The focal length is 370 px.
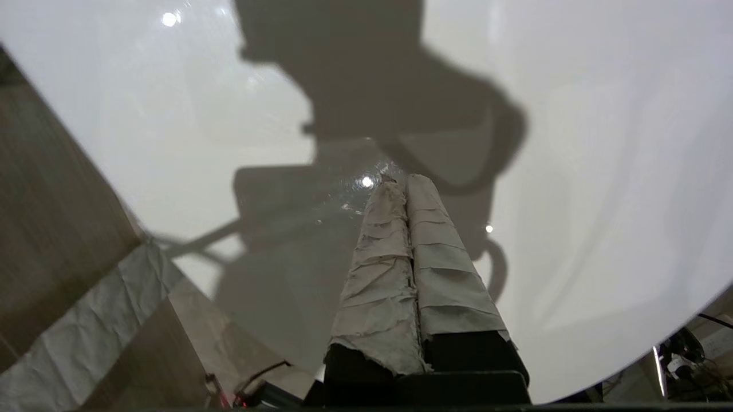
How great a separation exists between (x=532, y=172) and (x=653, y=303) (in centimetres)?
12.9

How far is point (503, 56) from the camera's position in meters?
0.147

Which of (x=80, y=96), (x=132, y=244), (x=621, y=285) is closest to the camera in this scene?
(x=80, y=96)

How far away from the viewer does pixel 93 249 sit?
58.1 centimetres

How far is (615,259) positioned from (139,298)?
54.1 centimetres

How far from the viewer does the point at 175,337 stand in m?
0.754

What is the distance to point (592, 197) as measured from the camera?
0.181 m

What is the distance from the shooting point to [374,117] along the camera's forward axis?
0.156 m

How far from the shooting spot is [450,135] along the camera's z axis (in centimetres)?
16.2

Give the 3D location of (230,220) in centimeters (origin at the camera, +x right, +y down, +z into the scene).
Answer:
(-6.4, 0.3, 17.3)

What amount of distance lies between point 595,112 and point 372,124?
0.319 ft

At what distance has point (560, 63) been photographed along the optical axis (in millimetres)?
150

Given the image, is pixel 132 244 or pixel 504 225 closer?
pixel 504 225

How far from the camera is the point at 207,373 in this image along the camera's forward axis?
2.779 ft

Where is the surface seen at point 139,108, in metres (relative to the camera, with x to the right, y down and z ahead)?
(-0.091, -0.042, 0.148)

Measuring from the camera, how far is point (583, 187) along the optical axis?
0.584 feet

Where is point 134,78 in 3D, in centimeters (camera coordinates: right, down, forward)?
(-9.0, -5.3, 14.3)

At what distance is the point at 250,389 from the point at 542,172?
87.9 centimetres

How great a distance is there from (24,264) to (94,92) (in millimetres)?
465

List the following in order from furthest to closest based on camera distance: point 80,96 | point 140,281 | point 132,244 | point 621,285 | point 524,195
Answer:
point 132,244 > point 140,281 > point 621,285 > point 524,195 > point 80,96

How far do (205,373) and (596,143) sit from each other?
91.8 cm

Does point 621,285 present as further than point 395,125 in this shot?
Yes

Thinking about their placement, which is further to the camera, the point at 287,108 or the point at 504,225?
the point at 504,225
